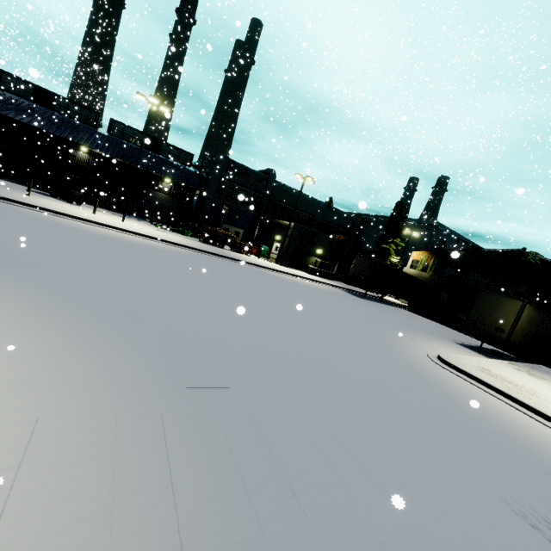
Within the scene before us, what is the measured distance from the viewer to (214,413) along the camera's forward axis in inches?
171

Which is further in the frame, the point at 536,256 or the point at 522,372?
the point at 536,256

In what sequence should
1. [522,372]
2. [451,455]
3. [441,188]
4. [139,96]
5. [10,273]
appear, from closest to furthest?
[451,455], [10,273], [522,372], [139,96], [441,188]

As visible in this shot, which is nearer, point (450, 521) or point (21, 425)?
point (21, 425)

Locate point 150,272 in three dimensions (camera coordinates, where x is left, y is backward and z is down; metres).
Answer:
(5.15, -11.34, -0.12)

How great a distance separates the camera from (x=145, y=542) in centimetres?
245

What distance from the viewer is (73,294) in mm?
6957

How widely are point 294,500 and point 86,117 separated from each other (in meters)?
44.8

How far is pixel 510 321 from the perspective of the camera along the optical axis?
1714 centimetres

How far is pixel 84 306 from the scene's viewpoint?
653cm

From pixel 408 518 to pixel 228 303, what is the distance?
26.7ft

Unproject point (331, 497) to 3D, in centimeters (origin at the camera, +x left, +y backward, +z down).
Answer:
(-71, -354, 285)

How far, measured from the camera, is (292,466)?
3832mm

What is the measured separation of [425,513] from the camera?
380cm

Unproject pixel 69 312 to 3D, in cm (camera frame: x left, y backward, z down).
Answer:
(448, -598, 81)

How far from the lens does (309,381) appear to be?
6.48 m

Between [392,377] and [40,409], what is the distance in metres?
8.46

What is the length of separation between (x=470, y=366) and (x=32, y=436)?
1506 cm

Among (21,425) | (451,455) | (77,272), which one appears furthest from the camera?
(77,272)

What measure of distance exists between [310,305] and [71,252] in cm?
1128

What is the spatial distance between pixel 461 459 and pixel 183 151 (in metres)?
44.1

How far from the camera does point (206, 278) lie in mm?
13641

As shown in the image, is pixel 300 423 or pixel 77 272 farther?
pixel 77 272
